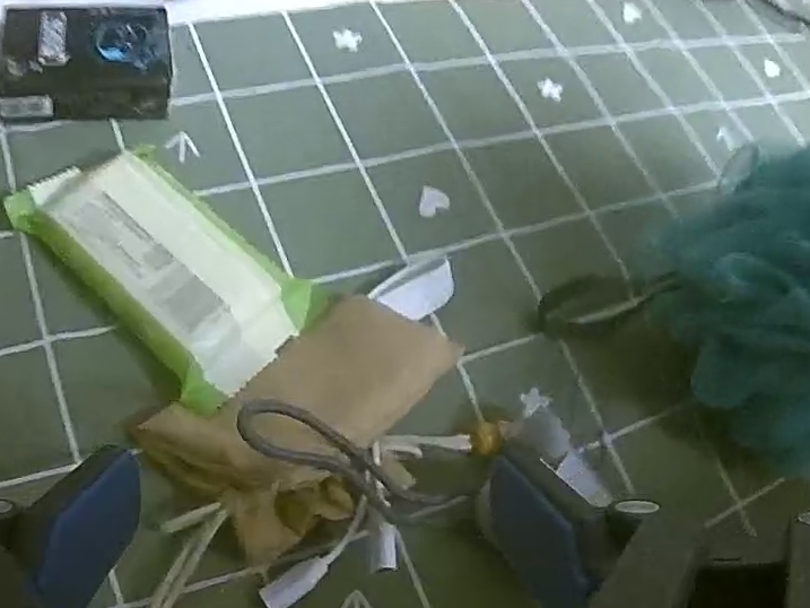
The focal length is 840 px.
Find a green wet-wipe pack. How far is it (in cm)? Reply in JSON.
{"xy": [125, 225], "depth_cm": 29.6}
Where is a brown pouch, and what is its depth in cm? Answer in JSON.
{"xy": [364, 363], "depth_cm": 28.8}
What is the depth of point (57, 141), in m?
0.33
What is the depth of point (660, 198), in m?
0.39
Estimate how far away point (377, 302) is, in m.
0.32
